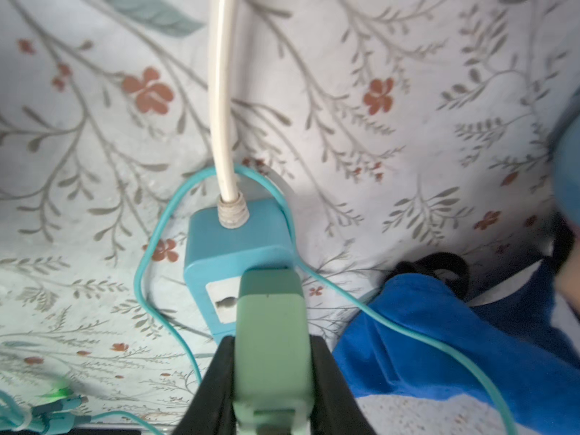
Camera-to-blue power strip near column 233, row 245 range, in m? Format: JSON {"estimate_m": 0.100}
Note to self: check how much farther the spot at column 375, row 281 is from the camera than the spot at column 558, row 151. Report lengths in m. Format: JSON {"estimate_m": 0.059}
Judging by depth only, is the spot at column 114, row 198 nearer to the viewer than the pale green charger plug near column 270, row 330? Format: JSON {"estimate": false}
